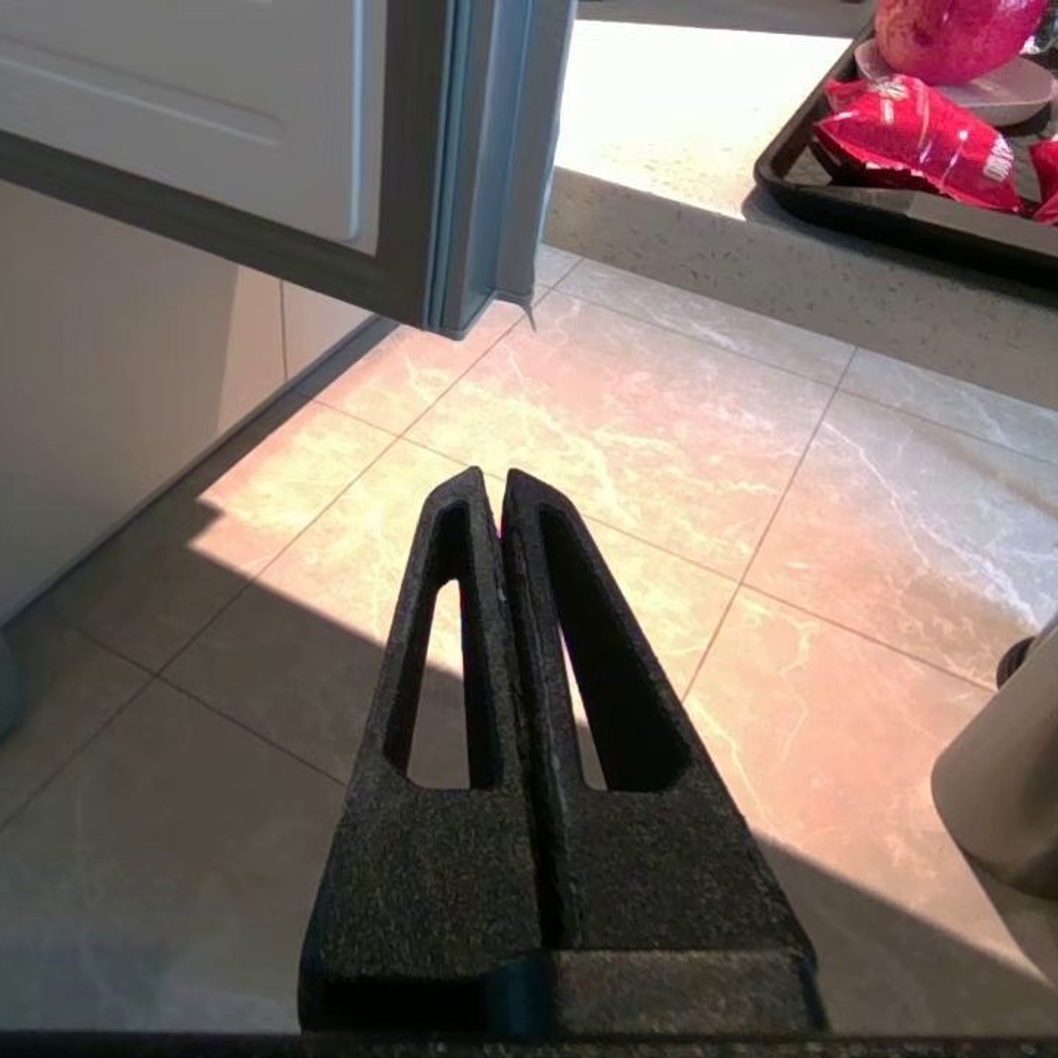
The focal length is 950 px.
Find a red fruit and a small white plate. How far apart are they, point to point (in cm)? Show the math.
Red fruit: pixel (938, 56), depth ≈ 50.3 cm
Small white plate: pixel (1010, 93), depth ≈ 51.1 cm
Offset in the image plane ≈ 4.7 cm
Depth offset = 51.1 − 50.3 = 0.8 cm
Distance = √(offset in the image plane² + depth offset²) = √(4.7² + 0.8²) = 4.8 cm
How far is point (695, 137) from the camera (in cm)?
47.3
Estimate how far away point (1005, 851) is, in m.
1.108
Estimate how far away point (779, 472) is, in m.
1.598
